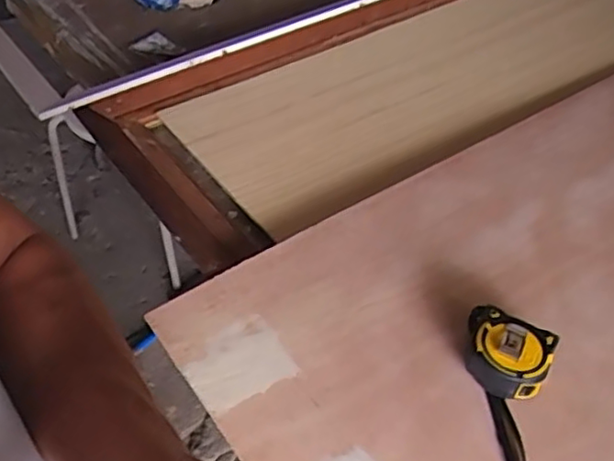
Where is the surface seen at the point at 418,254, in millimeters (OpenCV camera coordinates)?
(117, 26, 653)

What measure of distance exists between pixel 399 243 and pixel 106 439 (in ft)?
1.546

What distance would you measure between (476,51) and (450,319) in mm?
590

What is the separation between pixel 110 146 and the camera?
0.782 m

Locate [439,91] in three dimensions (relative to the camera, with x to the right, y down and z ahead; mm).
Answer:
(198, -209, 928)

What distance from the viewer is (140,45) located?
105.1cm

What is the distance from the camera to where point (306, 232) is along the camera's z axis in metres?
0.673

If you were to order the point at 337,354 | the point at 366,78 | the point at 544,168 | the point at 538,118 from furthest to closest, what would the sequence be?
the point at 366,78
the point at 538,118
the point at 544,168
the point at 337,354

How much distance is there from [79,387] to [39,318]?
0.194 ft

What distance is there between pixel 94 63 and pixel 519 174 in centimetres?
71.1

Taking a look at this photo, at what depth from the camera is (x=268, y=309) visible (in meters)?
0.596

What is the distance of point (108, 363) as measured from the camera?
0.274 metres

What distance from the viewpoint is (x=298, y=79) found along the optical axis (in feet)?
3.152

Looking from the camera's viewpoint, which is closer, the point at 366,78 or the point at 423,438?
the point at 423,438

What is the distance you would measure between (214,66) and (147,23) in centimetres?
26.7

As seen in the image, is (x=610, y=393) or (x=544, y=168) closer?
(x=610, y=393)

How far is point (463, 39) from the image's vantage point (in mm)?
1039

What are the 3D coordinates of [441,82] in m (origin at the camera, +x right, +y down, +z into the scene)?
(0.207, -0.227, 0.947)

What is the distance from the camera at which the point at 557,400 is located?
0.526m

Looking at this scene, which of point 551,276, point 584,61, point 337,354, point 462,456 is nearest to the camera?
point 462,456

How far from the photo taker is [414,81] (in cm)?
96.0

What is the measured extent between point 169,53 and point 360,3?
0.328 metres

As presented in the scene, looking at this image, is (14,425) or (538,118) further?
(538,118)
